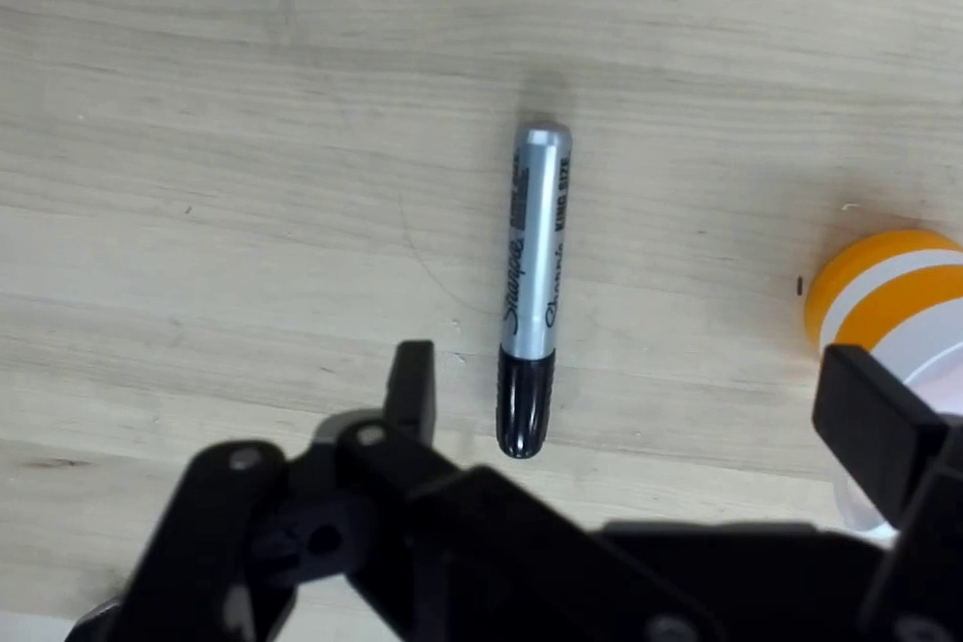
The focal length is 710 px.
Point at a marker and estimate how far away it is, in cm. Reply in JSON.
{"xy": [538, 264], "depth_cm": 26.5}
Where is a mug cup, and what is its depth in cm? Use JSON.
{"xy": [917, 297], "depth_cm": 22.6}
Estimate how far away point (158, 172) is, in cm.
28.6
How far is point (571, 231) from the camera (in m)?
0.282
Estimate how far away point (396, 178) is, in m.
0.279
